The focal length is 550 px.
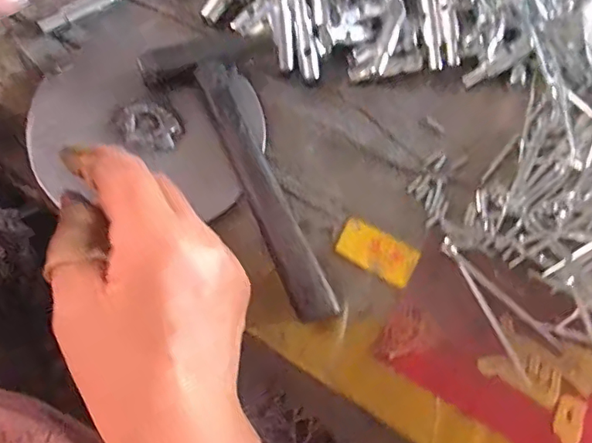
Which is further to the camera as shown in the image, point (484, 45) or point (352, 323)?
point (484, 45)

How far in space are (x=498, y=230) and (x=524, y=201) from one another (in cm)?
2.6

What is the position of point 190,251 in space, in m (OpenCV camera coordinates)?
(-0.043, 0.012, 0.224)

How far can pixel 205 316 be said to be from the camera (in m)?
0.22

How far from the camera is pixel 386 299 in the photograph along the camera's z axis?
30.2cm

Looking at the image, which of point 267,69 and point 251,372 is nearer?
point 267,69

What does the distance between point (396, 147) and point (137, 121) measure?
154mm

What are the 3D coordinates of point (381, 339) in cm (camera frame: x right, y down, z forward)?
(4.6, 6.4, 29.3)

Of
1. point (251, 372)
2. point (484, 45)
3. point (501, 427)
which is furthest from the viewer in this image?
point (251, 372)

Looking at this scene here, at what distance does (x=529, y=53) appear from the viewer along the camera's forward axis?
36.7 centimetres

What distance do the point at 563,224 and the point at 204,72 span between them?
23.0cm

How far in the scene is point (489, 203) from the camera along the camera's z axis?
33.3 cm

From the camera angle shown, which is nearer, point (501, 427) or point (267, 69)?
point (501, 427)

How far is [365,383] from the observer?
0.929 ft

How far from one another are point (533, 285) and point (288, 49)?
0.671 ft

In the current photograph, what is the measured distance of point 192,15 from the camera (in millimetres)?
344

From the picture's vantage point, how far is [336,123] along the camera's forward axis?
33.6cm

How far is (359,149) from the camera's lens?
1.094ft

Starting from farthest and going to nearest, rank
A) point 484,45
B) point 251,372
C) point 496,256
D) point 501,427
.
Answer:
point 251,372 → point 484,45 → point 496,256 → point 501,427

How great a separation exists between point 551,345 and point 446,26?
0.682 ft

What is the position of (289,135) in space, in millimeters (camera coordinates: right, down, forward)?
(-4, -52, 327)

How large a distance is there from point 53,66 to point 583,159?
32.0 centimetres

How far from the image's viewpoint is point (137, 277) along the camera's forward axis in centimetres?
21.5
